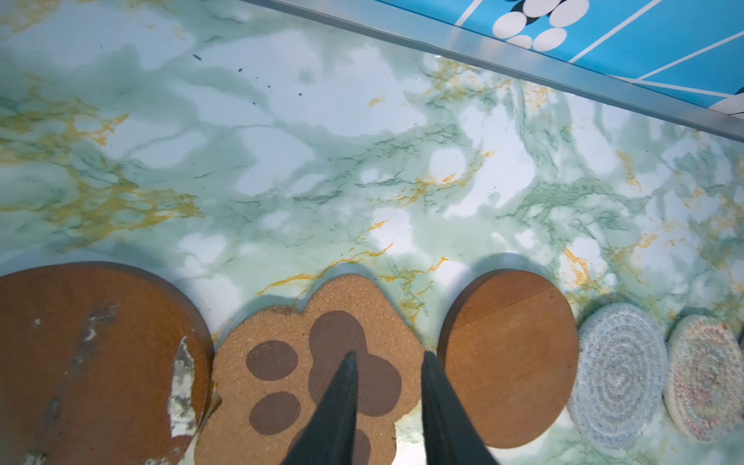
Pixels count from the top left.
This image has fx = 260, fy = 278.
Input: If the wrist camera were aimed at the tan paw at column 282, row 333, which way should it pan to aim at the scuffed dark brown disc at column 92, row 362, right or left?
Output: left
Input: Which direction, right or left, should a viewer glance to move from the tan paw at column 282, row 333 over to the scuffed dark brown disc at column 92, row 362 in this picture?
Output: left
